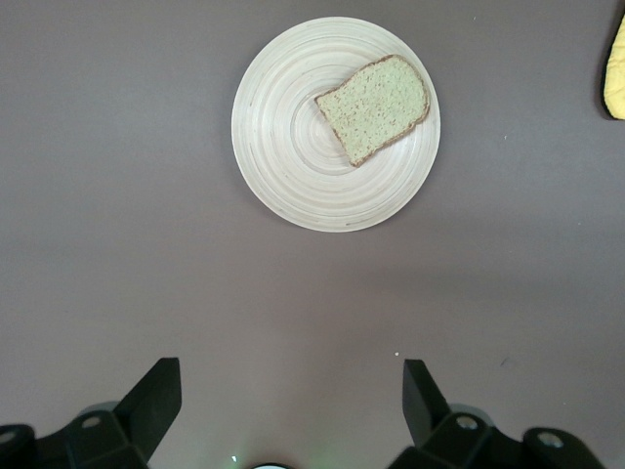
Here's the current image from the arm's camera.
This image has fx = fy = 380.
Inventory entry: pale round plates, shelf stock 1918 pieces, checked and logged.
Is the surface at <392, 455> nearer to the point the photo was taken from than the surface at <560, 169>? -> No
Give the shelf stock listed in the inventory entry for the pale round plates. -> 1918 pieces
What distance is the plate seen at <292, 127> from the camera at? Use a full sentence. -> Seen from the camera, the plate seen at <292, 127> lies at a depth of 57.7 centimeters.
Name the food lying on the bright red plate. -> The plate is whitish, not red; it holds bread.
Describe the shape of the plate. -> The plate is round.
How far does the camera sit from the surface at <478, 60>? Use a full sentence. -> The camera depth at the surface at <478, 60> is 56.3 centimeters.
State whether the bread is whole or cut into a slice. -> Cut into a slice
